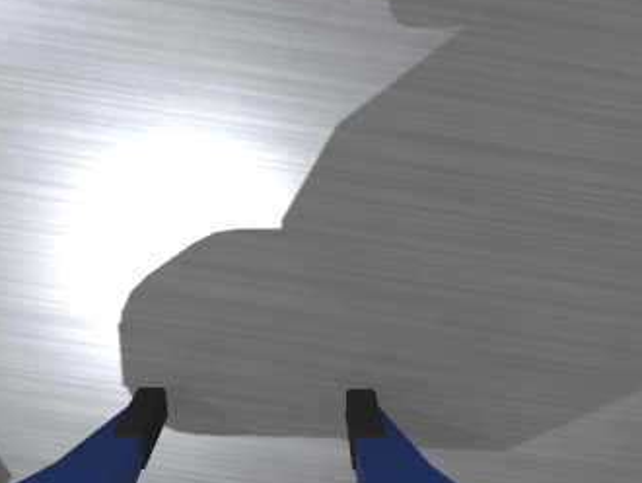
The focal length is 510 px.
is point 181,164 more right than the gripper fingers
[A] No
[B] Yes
A
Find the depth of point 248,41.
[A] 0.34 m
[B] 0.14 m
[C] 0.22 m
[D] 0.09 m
D
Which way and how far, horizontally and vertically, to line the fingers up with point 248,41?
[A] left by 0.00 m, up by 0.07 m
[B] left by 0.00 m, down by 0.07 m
A
